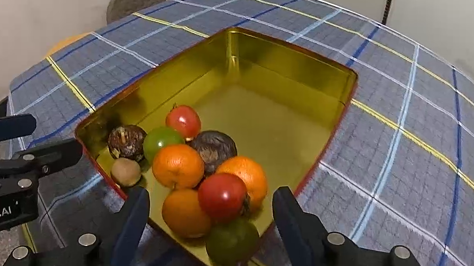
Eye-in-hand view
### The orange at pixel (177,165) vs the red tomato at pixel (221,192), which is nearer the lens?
the red tomato

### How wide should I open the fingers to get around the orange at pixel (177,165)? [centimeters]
about 3.8 cm

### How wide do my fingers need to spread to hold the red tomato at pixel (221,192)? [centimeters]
about 3.0 cm

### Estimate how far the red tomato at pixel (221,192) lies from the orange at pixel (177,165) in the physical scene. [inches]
about 1.6 in

